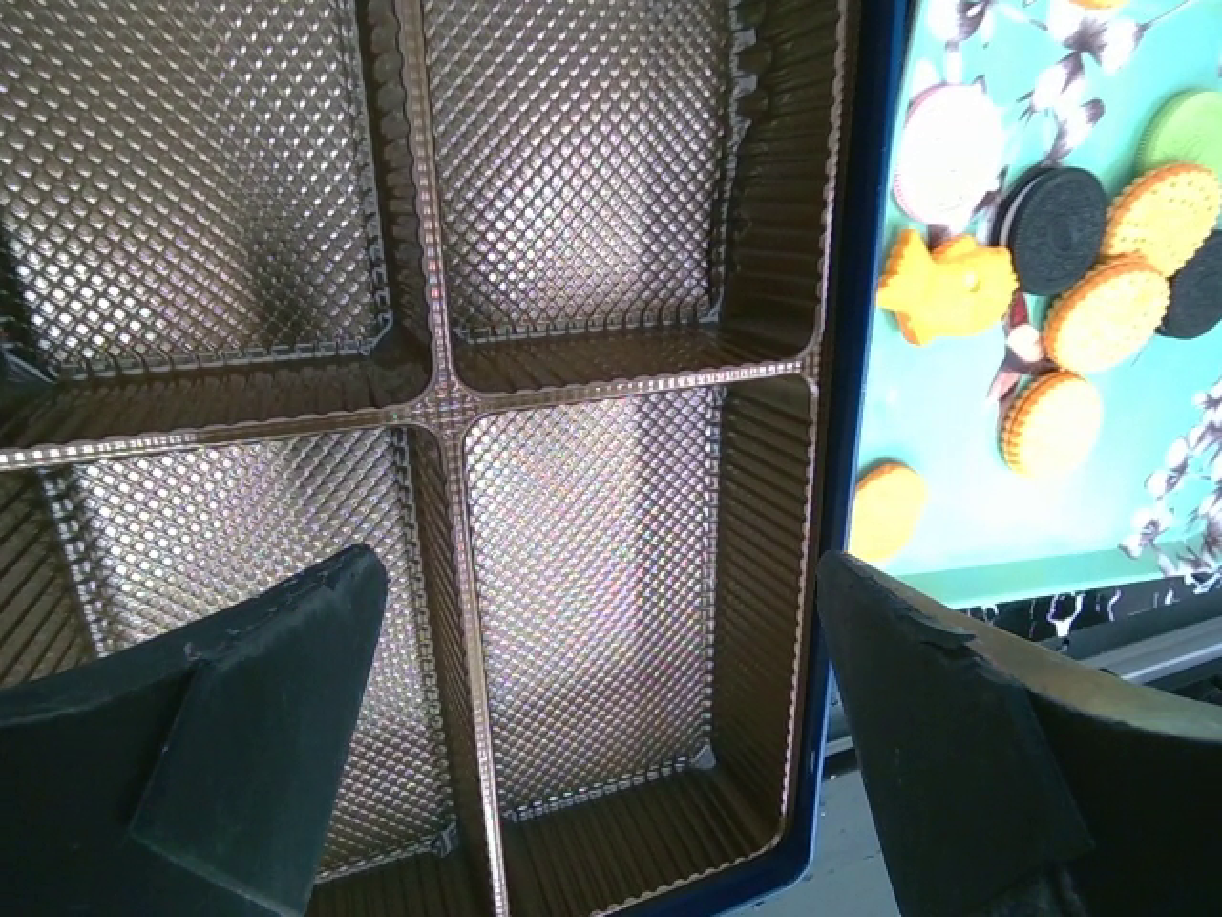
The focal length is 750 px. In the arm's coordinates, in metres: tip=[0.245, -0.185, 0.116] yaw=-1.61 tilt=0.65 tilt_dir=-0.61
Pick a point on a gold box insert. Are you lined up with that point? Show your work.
Gold box insert: at (611, 554)
Where the gripper would land, going straight down: (501, 445)
Offset right in the picture: about 0.036 m
Offset up in the picture: about -0.043 m
Picture right, in the arm's axes = (cos(yaw), sin(yaw)) = (cos(-1.61), sin(-1.61)) = (-0.039, -0.999)
Picture up, in the arm's axes = (-sin(yaw), cos(yaw)) = (0.999, -0.039)
Move = offset right * picture right + offset up * picture up = 0.036 * (-0.039, -0.999) + (-0.043) * (0.999, -0.039) = (-0.044, -0.034) m
Goal = tip + move = (0.245, -0.185) + (-0.044, -0.034) = (0.201, -0.219) m
Length of the move = sqrt((-0.044)^2 + (-0.034)^2) = 0.056 m
Lined up (within 0.02 m)? 0.056 >= 0.02, so no
